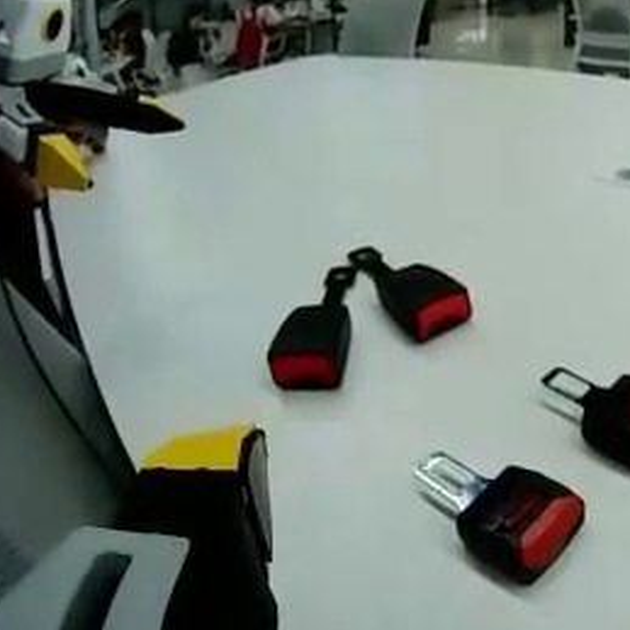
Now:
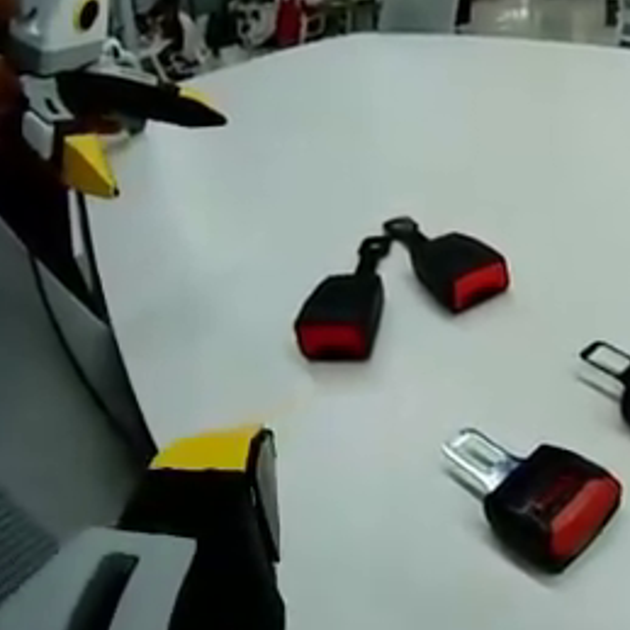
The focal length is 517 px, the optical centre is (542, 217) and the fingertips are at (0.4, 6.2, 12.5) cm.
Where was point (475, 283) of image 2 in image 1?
[439, 313]
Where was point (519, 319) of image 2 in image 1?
[482, 348]
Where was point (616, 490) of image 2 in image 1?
[580, 507]
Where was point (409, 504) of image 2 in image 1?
[384, 524]
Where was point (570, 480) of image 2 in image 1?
[536, 498]
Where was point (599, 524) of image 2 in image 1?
[565, 539]
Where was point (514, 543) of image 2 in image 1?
[486, 559]
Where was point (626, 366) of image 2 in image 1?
[585, 390]
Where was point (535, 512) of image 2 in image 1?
[504, 529]
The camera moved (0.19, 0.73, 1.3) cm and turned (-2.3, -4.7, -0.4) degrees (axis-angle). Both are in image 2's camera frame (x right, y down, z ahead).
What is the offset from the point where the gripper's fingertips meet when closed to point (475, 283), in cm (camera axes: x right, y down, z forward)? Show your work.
Match in image 1: (439, 313)
Lens distortion: small
With the camera's turn undone = (439, 313) rotated by (2.3, 4.7, 0.4) degrees = (482, 290)
Shift in x = 482 − 475 = 7 px, too small to triangulate
Estimated depth ≈ 35.9 cm
Right of the camera = (x − centre x) × depth / focal length = (475 − 542) × 35.9 / 517 = -4.7 cm
Down from the camera = (y − centre y) × depth / focal length = (283 − 217) × 35.9 / 517 = 4.6 cm
From the fingertips = (right, down, depth) − fingertips = (-4.7, 4.6, 35.9) − (0.4, 6.2, 12.5) = (-5.1, -1.6, 23.4) cm
If I closed now, would that point be between the fingertips? no
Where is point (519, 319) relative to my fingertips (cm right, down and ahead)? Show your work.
Match in image 1: (482, 348)
Lens distortion: small
With the camera's turn undone = (482, 348) rotated by (2.3, 4.7, 0.4) degrees = (524, 325)
Shift in y = 325 − 319 = 6 px, too small to triangulate
Estimated depth ≈ 35.1 cm
Right of the camera = (x − centre x) × depth / focal length = (519 − 542) × 35.1 / 517 = -1.6 cm
Down from the camera = (y − centre y) × depth / focal length = (319 − 217) × 35.1 / 517 = 6.9 cm
From the fingertips = (right, down, depth) − fingertips = (-1.6, 6.9, 35.1) − (0.4, 6.2, 12.5) = (-2.0, 0.7, 22.6) cm
If I closed now, would that point be between the fingertips? no
